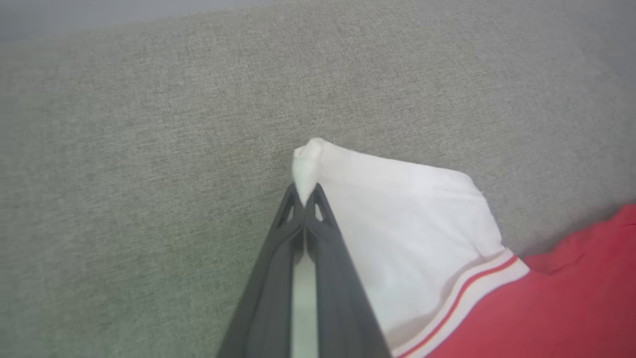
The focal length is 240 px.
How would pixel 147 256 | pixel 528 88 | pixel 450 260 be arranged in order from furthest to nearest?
pixel 528 88 > pixel 450 260 > pixel 147 256

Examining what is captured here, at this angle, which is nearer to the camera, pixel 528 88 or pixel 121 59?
pixel 121 59

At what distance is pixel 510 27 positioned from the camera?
0.732 feet

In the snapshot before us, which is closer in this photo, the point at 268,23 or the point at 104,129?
the point at 104,129

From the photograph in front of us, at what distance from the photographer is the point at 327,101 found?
0.540 feet

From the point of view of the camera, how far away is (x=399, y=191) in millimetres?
152

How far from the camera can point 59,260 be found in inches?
4.62

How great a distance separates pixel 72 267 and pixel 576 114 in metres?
0.382

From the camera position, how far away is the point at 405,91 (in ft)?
0.582

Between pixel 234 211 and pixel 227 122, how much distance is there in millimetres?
55

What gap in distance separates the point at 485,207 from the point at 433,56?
0.122 m

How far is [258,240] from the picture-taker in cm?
13.6

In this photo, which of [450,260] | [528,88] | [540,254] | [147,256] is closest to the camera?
[147,256]

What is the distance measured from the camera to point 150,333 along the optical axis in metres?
0.118

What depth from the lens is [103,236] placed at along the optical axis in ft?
0.405

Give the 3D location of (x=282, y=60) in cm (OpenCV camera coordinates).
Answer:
(-2.3, -7.6, 16.9)

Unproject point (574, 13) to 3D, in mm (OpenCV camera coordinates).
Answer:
(294, -179, 256)

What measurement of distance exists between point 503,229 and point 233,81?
0.684 feet

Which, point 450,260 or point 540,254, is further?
point 540,254

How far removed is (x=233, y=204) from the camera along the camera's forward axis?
0.138 meters

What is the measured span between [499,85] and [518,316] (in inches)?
6.74

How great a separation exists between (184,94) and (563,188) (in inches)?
11.25

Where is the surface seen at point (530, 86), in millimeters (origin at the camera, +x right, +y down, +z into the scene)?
(186, -73, 204)
